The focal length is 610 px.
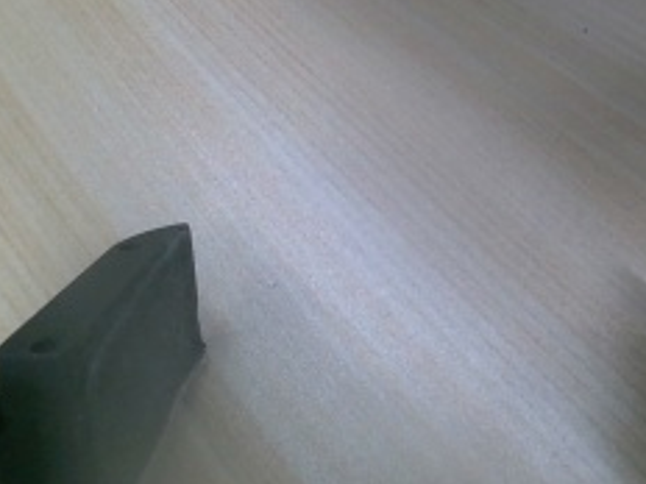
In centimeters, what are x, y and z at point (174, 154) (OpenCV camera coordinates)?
(-3.0, -1.8, 12.5)

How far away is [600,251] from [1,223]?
113 mm

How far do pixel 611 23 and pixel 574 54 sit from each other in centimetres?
1.4

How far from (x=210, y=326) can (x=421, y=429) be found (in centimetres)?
4.0

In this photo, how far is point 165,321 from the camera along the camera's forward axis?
0.268 feet

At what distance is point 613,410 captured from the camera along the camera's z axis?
0.094 m

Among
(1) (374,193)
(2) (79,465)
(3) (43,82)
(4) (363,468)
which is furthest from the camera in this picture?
(3) (43,82)

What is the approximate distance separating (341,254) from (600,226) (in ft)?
0.159

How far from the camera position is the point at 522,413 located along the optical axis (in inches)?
3.75

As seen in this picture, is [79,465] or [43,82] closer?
[79,465]

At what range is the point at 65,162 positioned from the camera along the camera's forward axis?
0.127 m

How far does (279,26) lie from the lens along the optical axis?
139 mm

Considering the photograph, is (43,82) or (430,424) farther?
(43,82)

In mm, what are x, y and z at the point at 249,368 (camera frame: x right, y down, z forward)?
(-12, 21, 103)

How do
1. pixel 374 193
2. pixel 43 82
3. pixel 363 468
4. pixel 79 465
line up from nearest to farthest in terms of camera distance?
pixel 79 465 → pixel 363 468 → pixel 374 193 → pixel 43 82

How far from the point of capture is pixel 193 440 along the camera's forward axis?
0.099m

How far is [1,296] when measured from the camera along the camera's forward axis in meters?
0.114

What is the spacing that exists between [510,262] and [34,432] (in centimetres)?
7.8

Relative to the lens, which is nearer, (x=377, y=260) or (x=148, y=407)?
(x=148, y=407)

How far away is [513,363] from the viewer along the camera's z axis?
99 mm

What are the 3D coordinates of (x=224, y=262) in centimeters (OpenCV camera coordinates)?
(-1.8, 0.4, 11.3)

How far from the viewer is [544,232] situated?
0.109 metres
